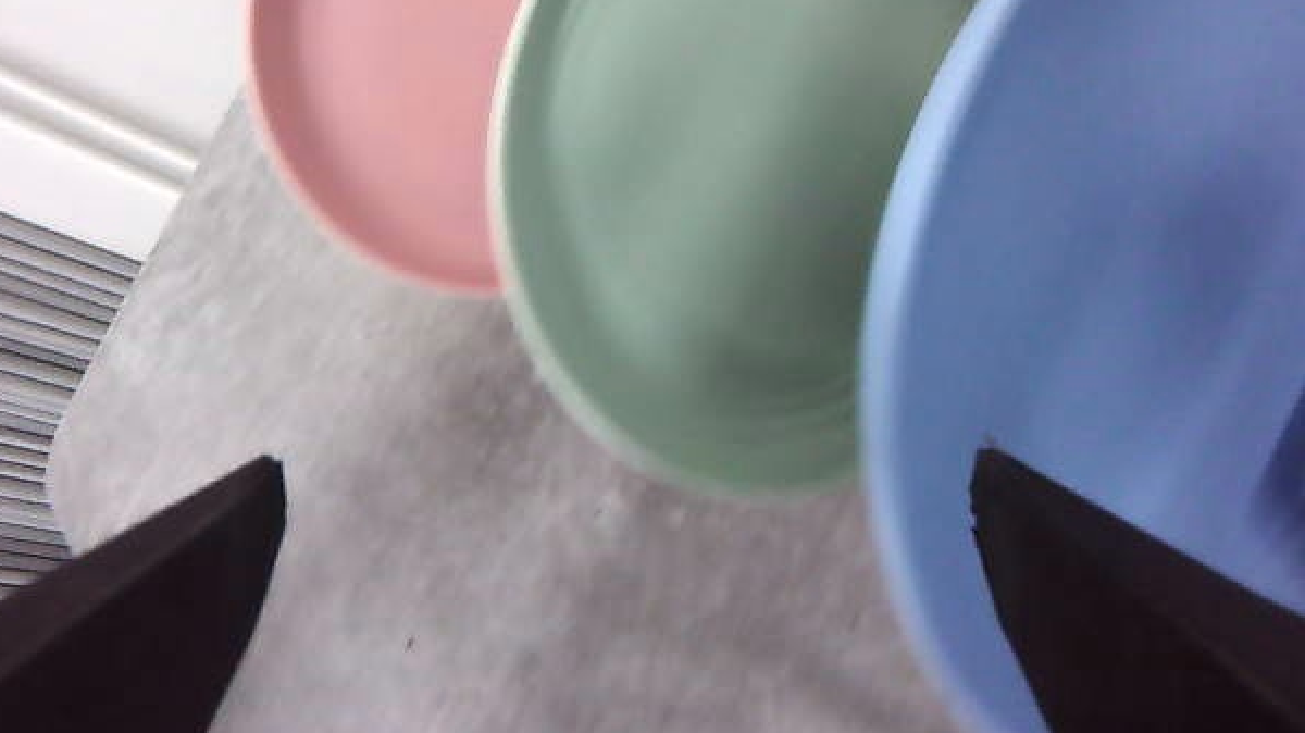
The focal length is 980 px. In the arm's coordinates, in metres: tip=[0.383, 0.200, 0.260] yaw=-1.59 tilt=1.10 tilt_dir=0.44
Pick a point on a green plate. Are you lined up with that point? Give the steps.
Green plate: at (749, 1)
Going straight down, the gripper lands at: (874, 579)
Error right in the image ≈ -0.027 m
Error up in the image ≈ 0.166 m
Image right, in the arm's axes = (cos(yaw), sin(yaw)) = (cos(-1.59), sin(-1.59)) = (-0.019, -1.000)
Image up, in the arm's axes = (-sin(yaw), cos(yaw)) = (1.000, -0.019)
Move = error right × image right + error up × image up = -0.027 × (-0.019, -1.000) + 0.166 × (1.000, -0.019) = (0.167, 0.024) m
New position = tip + move = (0.383, 0.200) + (0.167, 0.024) = (0.550, 0.224) m
Distance to move = √(0.167² + 0.024²) = 0.169 m
Lined up (within 0.02 m)? 0.169 ≥ 0.02, so no
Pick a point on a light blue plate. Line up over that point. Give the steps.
Light blue plate: at (1086, 301)
Going straight down, the gripper lands at: (874, 579)
Error right in the image ≈ 0.035 m
Error up in the image ≈ 0.056 m
Image right, in the arm's axes = (cos(yaw), sin(yaw)) = (cos(-1.59), sin(-1.59)) = (-0.019, -1.000)
Image up, in the arm's axes = (-sin(yaw), cos(yaw)) = (1.000, -0.019)
Move = error right × image right + error up × image up = 0.035 × (-0.019, -1.000) + 0.056 × (1.000, -0.019) = (0.055, -0.036) m
New position = tip + move = (0.383, 0.200) + (0.055, -0.036) = (0.438, 0.164) m
Distance to move = √(0.055² + (-0.036)²) = 0.066 m
Already lined up (within 0.02 m)? 0.066 ≥ 0.02, so no
